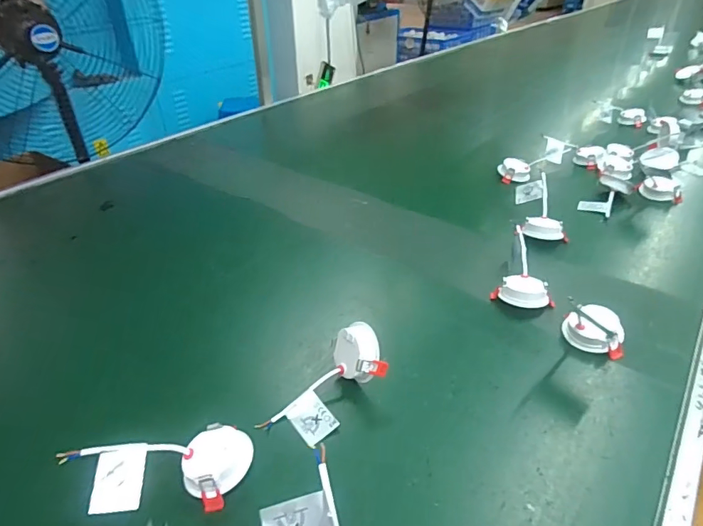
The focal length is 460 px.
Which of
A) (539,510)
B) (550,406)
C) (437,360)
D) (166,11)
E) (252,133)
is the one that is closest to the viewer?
(539,510)

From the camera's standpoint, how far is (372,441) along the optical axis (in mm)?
508

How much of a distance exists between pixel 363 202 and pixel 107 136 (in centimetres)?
170.9

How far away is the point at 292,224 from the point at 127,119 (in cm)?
169.9

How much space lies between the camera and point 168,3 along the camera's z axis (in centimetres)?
212.4

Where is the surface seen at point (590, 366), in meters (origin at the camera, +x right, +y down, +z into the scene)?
(0.307, 0.133, 0.591)

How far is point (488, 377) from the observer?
1.906 ft

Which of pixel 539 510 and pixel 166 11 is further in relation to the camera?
pixel 166 11

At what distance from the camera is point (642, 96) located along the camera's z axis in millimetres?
1977

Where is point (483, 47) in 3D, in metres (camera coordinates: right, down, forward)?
(0.676, -1.106, 2.356)

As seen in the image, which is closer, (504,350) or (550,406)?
(550,406)

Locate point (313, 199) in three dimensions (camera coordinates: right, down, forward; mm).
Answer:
(-81, -135, 978)

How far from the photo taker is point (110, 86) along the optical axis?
208.6cm

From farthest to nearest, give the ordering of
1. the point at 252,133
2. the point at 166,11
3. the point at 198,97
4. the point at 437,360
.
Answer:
the point at 198,97 > the point at 166,11 > the point at 252,133 > the point at 437,360

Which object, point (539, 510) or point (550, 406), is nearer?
point (539, 510)

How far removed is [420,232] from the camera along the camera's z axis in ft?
2.861

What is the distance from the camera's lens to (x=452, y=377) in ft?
1.910

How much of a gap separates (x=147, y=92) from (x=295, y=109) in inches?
37.17

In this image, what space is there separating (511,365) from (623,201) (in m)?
0.581

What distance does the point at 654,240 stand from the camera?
2.694ft

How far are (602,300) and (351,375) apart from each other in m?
0.407

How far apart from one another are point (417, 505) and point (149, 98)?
2.279 m

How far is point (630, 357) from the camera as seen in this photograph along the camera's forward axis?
23.64 inches
